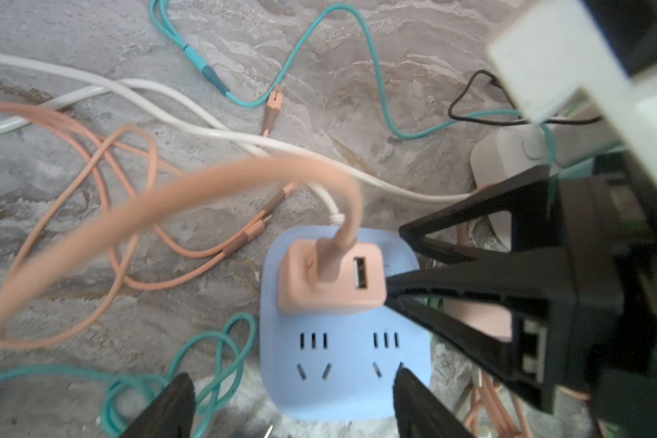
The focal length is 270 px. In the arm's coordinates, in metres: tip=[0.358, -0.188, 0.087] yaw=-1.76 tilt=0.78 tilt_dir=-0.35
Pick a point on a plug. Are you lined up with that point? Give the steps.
Plug: at (310, 274)
Where the gripper would land, going straight down: (277, 364)
Error right in the image ≈ 0.006 m
Error up in the image ≈ 0.036 m
Image right, in the arm's axes = (cos(yaw), sin(yaw)) = (cos(-1.76), sin(-1.76)) = (-0.188, -0.982)
Image up, in the arm's axes = (-sin(yaw), cos(yaw)) = (0.982, -0.188)
Move = error right × image right + error up × image up = 0.006 × (-0.188, -0.982) + 0.036 × (0.982, -0.188) = (0.034, -0.013) m
Goal = tip + move = (0.358, -0.188) + (0.034, -0.013) = (0.392, -0.201) m
Distance to move = √(0.034² + (-0.013)²) = 0.036 m
Lined up (within 0.02 m)? 0.036 ≥ 0.02, so no
